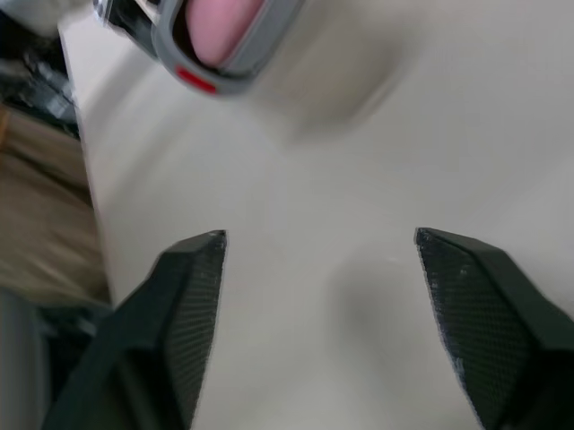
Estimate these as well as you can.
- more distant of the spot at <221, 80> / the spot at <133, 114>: the spot at <133, 114>
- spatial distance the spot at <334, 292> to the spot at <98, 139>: 0.311 m
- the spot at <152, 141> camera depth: 0.272 m
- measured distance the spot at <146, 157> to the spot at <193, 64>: 0.158 m
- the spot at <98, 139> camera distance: 0.338 m
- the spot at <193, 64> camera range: 0.133 m
